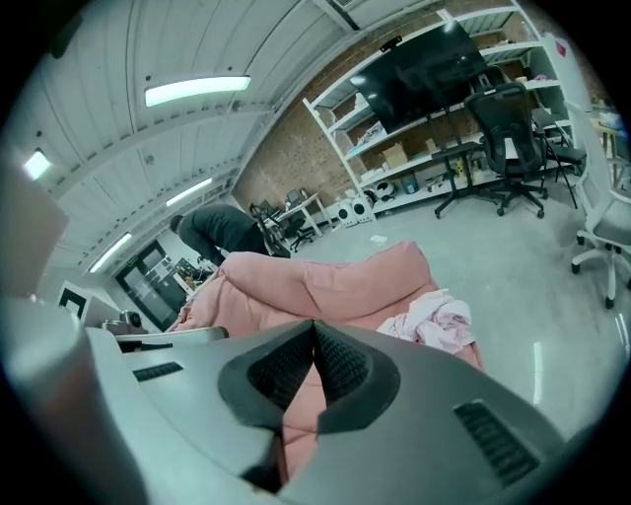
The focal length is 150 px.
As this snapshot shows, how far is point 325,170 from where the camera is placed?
2651mm

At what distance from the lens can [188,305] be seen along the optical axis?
1.171 feet

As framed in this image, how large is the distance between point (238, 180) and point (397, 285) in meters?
5.239

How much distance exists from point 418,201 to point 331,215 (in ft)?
5.889

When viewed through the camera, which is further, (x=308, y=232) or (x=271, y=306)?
(x=308, y=232)

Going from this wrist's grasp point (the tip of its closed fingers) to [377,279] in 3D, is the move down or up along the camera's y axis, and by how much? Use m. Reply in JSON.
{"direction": "down", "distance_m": 0.033}

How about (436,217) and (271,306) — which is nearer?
(271,306)

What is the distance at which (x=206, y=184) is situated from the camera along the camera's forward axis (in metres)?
3.378

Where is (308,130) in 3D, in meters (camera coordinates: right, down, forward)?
(-0.140, -2.198, 2.290)

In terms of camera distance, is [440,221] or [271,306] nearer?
[271,306]

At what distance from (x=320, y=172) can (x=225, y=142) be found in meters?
2.175

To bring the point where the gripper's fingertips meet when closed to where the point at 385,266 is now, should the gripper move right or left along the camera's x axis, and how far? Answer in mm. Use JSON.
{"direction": "right", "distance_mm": 219}

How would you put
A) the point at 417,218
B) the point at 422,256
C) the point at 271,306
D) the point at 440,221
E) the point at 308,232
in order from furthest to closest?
the point at 308,232 > the point at 417,218 > the point at 440,221 > the point at 271,306 > the point at 422,256

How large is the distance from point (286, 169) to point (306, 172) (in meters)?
0.539

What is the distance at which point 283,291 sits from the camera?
0.508 m

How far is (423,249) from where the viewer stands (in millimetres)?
1154

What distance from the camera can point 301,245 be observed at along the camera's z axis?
10.698 feet

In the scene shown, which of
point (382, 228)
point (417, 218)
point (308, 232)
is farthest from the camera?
point (308, 232)

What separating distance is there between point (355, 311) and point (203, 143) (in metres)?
3.511

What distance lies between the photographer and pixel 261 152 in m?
3.103

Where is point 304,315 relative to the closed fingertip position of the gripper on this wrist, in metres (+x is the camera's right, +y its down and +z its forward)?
(-0.035, 0.177, 0.407)

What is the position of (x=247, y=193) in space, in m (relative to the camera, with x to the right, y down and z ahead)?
(-2.161, -1.837, 4.363)

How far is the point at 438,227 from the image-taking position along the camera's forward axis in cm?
121.5

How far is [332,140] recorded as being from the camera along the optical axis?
1.683 meters

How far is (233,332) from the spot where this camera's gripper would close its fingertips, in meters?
0.391

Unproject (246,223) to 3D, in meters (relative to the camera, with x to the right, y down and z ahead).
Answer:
(-0.481, -0.196, 0.984)

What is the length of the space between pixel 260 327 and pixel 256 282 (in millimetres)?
154
